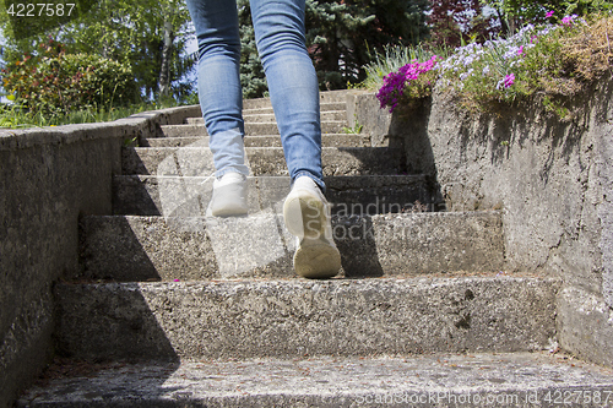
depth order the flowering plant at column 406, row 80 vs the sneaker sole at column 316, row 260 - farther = flowering plant
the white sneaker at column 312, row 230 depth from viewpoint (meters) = 1.48
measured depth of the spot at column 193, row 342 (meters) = 1.52
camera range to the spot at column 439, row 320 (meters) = 1.54
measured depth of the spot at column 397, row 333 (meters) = 1.53
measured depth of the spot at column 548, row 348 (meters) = 1.54
